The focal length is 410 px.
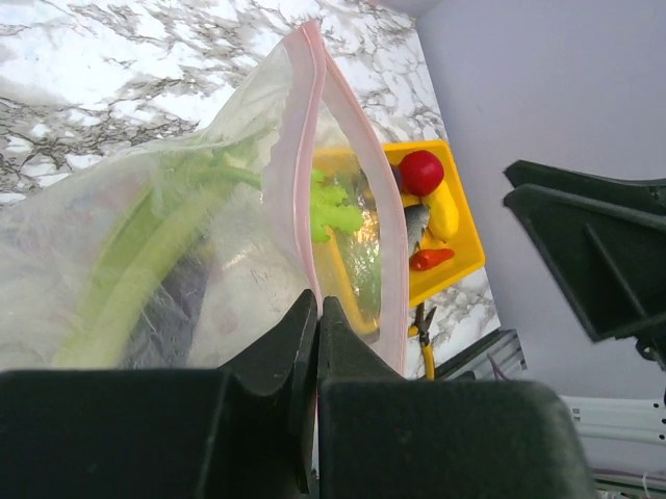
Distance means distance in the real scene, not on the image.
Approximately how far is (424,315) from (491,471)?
2.263 feet

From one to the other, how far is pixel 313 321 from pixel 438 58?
0.959m

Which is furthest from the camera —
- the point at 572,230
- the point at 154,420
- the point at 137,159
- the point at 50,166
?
the point at 137,159

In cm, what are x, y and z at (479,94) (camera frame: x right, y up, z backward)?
(30.7, 34.3, -86.6)

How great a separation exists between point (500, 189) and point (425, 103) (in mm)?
244

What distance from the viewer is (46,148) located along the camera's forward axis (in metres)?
0.377

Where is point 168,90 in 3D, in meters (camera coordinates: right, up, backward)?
(-0.196, 0.191, -0.472)

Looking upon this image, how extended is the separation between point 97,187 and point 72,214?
3.6 centimetres

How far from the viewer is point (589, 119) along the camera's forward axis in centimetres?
73.5

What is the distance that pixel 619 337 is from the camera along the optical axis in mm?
188

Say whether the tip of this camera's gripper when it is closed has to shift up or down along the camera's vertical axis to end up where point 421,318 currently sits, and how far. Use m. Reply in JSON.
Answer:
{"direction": "down", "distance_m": 0.090}

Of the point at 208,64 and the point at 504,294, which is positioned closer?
the point at 208,64

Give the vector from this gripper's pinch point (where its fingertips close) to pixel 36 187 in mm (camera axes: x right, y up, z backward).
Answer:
(-264, 79, -216)

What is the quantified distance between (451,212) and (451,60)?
1.290 feet

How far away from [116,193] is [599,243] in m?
0.396

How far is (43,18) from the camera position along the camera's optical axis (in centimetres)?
39.9

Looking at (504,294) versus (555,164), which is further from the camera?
(504,294)

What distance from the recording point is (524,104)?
806 mm

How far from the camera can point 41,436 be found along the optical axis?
30mm

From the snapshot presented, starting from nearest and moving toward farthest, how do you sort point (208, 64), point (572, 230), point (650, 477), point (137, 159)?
point (572, 230), point (137, 159), point (208, 64), point (650, 477)

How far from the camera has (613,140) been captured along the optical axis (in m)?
0.715

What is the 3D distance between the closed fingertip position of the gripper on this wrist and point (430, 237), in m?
0.638

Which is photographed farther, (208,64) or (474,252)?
(474,252)

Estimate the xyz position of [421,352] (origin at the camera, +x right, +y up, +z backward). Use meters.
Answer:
(0.144, -0.164, -0.678)

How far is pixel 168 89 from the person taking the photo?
1.551 feet

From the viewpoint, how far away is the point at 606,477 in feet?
2.528

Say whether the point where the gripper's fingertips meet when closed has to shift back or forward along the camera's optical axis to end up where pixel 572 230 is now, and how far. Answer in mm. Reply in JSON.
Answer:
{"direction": "forward", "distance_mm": 37}
